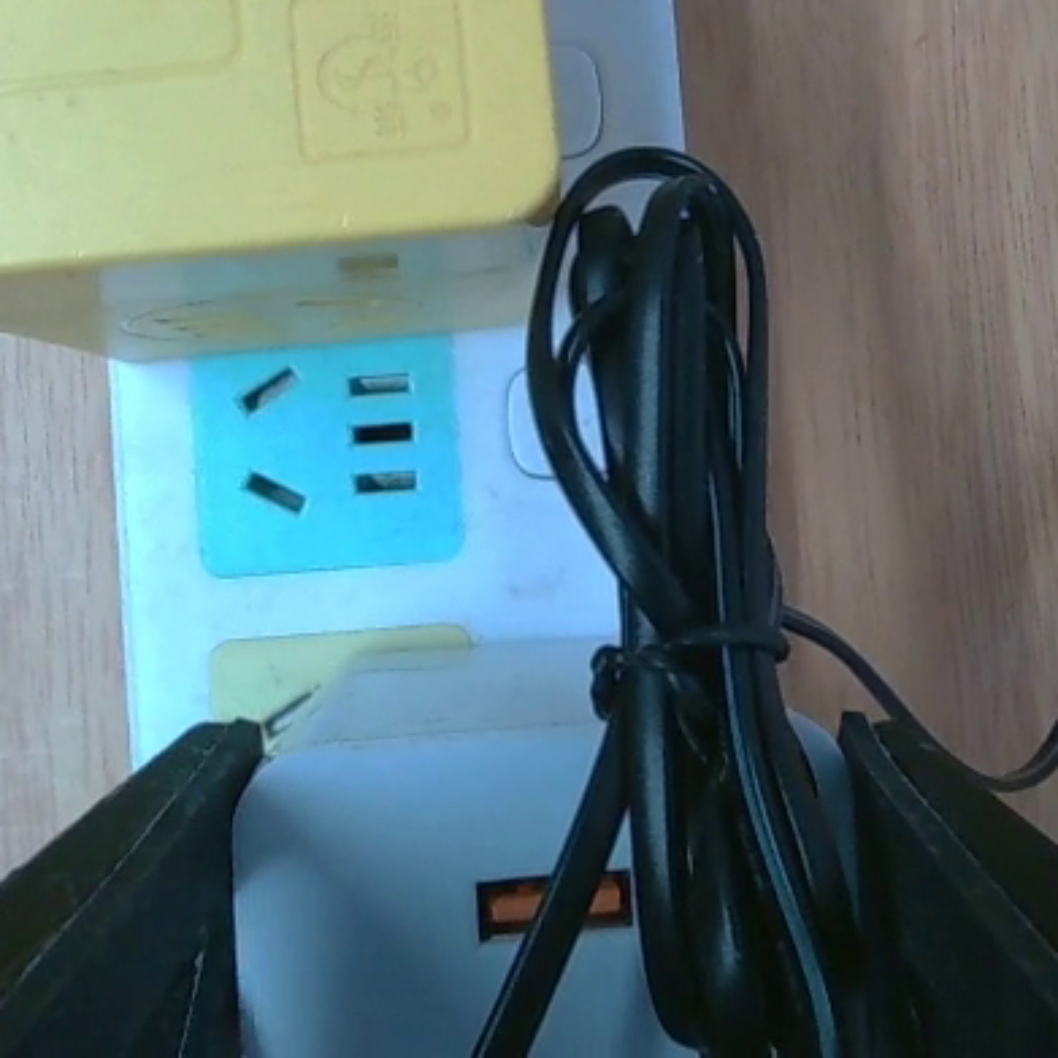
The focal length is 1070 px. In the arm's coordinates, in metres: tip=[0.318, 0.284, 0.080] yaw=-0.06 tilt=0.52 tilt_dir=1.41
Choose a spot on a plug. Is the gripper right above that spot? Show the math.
Plug: pixel (418, 845)
Where the gripper would land: (548, 778)
Gap right in the picture ≈ -0.011 m
Gap up in the picture ≈ -0.002 m
Picture right, in the arm's axes = (cos(yaw), sin(yaw)) = (cos(-0.06), sin(-0.06)) = (0.998, -0.060)
Picture up, in the arm's axes = (-sin(yaw), cos(yaw)) = (0.060, 0.998)
Move = gap right · picture right + gap up · picture up = -0.011 · (0.998, -0.060) + (-0.002) · (0.060, 0.998) = (-0.011, -0.001) m
New position = tip + move = (0.318, 0.284) + (-0.011, -0.001) = (0.307, 0.283) m
Distance to move = √((-0.011)² + (-0.001)²) = 0.011 m
Lined up (within 0.02 m)? 0.011 < 0.02, so yes
